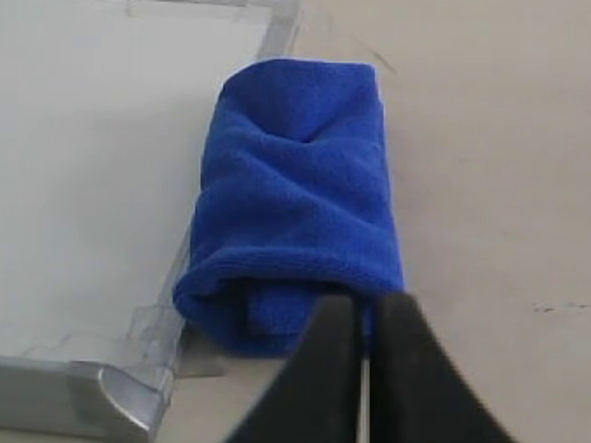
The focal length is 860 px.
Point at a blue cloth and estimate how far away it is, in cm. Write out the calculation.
Location: (293, 225)
Endpoints: (196, 207), (391, 207)
Size in the image = 391 - 196 = 195 px
Real size ≈ 7.3 cm
Depth = focal length · real size / size in the image = 860 · 7.3 / 195 = 32.2 cm
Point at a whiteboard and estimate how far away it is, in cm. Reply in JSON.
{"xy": [14, 124], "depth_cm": 43.2}
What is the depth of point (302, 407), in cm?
8.5
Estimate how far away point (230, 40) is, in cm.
49.8
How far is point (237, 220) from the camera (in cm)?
31.0
